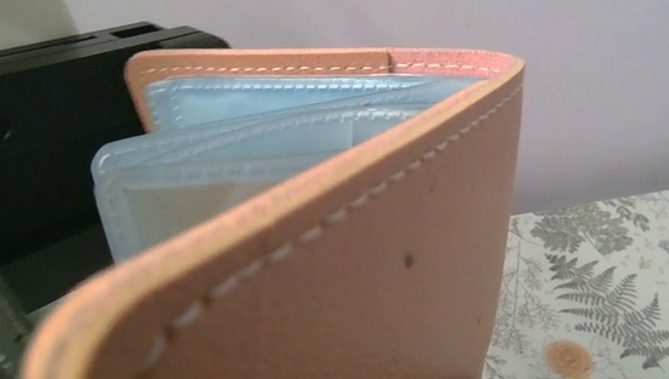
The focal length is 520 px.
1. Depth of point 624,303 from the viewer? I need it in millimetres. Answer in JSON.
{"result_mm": 506}
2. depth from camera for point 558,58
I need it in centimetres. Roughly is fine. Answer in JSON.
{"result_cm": 56}
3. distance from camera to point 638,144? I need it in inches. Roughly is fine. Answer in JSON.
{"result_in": 25}
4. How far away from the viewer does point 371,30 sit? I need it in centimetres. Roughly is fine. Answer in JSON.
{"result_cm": 51}
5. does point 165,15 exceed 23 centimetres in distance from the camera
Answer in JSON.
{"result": true}
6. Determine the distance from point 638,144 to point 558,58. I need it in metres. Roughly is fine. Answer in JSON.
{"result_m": 0.18}
